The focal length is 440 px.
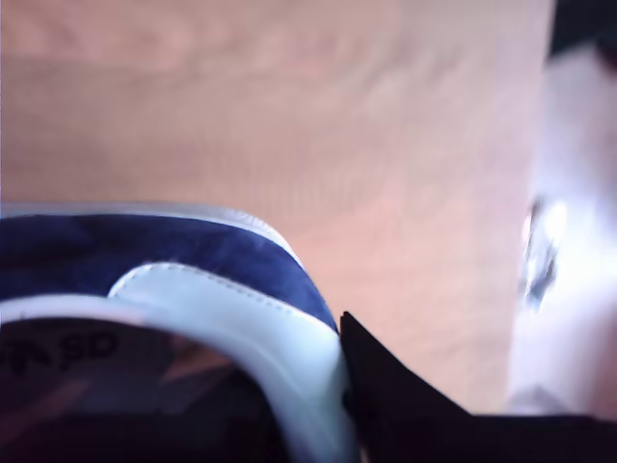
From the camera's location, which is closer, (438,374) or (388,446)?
(388,446)

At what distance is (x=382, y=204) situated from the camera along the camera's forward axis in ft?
0.846

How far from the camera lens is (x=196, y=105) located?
0.734ft

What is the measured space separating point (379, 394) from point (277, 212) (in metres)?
0.171

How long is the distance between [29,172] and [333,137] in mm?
155

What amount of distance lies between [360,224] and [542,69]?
0.136 meters

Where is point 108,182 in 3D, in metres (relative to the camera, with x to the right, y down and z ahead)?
(-0.106, -0.025, 0.227)

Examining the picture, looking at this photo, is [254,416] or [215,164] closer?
[254,416]

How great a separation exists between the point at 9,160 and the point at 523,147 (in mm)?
279

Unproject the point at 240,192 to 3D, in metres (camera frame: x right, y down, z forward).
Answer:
(-0.040, -0.022, 0.240)

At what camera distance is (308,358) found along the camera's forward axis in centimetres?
8.5

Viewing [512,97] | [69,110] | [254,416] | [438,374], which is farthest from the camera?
[438,374]

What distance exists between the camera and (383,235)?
0.865ft

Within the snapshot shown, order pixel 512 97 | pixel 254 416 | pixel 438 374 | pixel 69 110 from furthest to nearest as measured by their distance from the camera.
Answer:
pixel 438 374 → pixel 512 97 → pixel 69 110 → pixel 254 416

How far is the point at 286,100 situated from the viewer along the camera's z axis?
0.231 m

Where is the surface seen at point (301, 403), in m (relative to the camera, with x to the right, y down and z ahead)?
(-0.002, 0.032, 0.082)

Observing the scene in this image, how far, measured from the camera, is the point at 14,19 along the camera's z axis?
0.650ft

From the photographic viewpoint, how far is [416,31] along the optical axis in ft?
0.763

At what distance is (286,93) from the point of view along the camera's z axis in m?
0.230

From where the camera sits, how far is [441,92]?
24.5cm

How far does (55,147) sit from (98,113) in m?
0.027

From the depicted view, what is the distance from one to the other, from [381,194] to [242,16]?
0.119 meters

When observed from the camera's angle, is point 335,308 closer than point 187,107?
No
